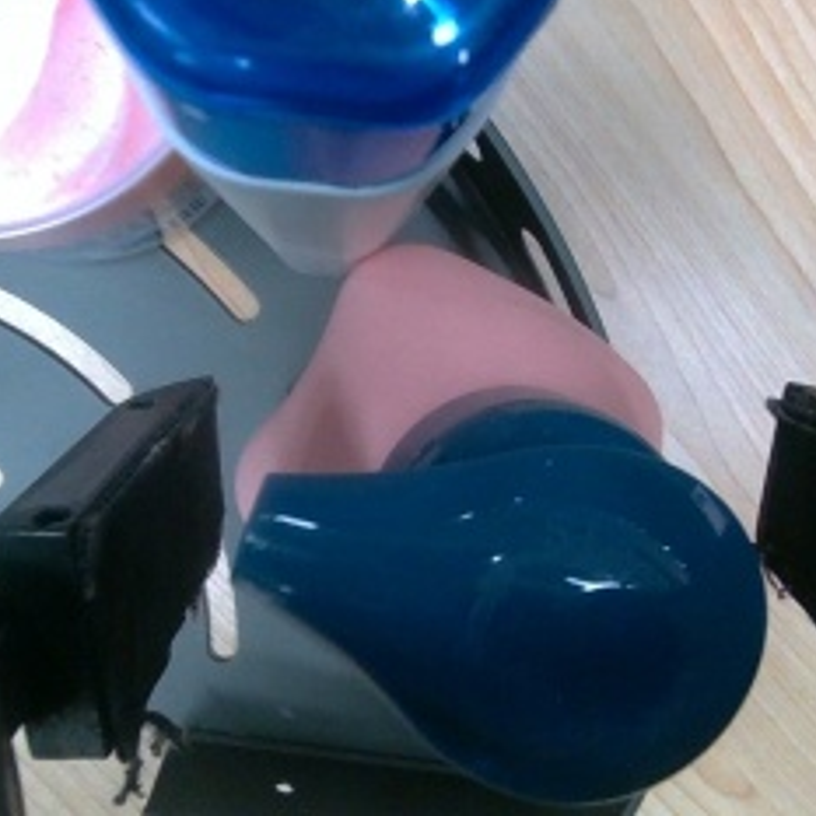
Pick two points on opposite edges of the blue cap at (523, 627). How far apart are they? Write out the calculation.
Actual span: about 4.3 cm
Edges: (345, 651), (761, 595)
Span in pixels = sqrt((761 - 345)^2 + (651 - 595)^2) = 420 px
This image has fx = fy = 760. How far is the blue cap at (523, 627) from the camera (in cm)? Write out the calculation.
Distance from the camera = focal length * actual span / span in pixels = 760 * 4.3 / 420 = 7.8 cm
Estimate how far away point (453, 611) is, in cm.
7.4
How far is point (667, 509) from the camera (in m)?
0.079
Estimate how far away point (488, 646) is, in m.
0.074
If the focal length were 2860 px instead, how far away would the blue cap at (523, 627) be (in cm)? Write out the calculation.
Distance from the camera = focal length * actual span / span in pixels = 2860 * 4.3 / 420 = 29.3 cm
